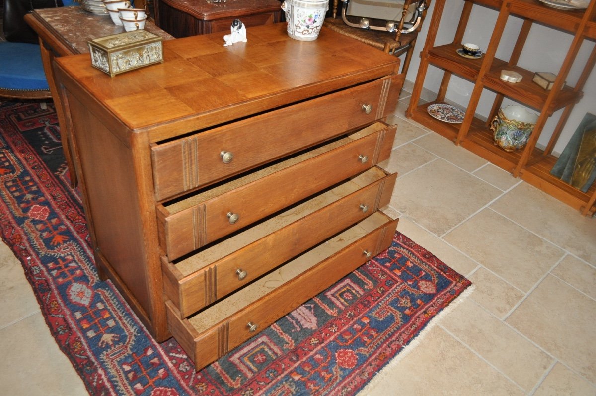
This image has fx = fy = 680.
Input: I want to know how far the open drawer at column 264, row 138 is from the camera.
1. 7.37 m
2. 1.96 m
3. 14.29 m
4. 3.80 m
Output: 2.
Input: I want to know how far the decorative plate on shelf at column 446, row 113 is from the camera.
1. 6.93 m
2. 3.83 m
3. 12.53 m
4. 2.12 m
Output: 2.
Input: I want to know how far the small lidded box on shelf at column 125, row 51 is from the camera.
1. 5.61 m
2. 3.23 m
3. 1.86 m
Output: 3.
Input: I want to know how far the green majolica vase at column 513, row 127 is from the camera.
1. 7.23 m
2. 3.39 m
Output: 2.
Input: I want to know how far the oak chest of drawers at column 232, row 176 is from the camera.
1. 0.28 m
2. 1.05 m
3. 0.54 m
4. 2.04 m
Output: 4.
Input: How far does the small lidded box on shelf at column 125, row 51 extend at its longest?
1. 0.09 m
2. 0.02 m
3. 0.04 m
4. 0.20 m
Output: 4.
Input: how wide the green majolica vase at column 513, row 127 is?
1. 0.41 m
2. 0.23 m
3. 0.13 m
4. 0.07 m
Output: 2.
